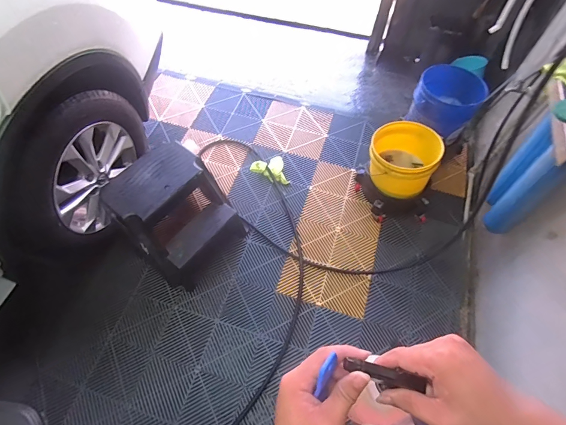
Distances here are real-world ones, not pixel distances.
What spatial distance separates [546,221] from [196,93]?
1.931 metres

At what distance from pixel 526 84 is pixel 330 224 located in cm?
100.4

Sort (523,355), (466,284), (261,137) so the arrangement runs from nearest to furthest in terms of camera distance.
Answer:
(523,355), (466,284), (261,137)

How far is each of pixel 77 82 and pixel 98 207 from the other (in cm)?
53.5

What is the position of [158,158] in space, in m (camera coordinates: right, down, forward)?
(-0.513, -0.220, 1.401)

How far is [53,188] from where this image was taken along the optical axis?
1.199 m

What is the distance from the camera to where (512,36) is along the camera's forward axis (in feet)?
5.413

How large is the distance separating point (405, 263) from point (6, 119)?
1572 mm

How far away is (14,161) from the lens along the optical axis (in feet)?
3.435

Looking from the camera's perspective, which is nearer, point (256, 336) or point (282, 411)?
point (282, 411)

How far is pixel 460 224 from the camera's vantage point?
1.672 meters

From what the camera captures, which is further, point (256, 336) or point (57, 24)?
point (256, 336)

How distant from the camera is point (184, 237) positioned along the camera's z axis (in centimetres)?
145.4

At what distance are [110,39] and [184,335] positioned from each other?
118.4 cm

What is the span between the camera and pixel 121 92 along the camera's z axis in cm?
138.7

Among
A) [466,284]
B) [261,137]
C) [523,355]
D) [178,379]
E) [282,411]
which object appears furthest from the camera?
[261,137]

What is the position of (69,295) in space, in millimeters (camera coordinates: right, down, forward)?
(-862, 333, 1368)

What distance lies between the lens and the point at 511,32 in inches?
64.43

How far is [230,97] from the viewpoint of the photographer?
218.3 centimetres

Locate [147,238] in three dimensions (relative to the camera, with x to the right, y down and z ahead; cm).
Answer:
(-53.6, 10.3, 134.0)

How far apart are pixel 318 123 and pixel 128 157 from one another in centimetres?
108.1

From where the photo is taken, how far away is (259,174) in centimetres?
184.7

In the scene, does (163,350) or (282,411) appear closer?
(282,411)
